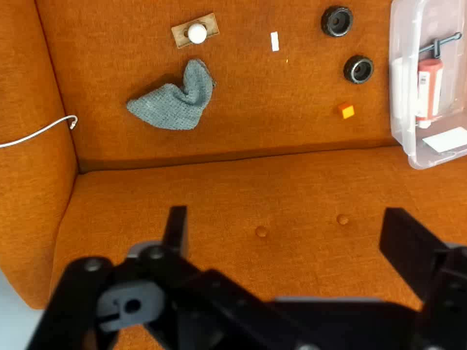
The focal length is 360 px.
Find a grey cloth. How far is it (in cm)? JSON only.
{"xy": [171, 107], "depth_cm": 73.0}
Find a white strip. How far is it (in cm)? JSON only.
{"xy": [457, 137], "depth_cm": 86.5}
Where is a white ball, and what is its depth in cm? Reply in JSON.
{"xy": [197, 32], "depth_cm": 70.5}
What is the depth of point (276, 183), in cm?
80.2
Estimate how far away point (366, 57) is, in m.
0.79
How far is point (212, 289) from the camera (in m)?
0.09
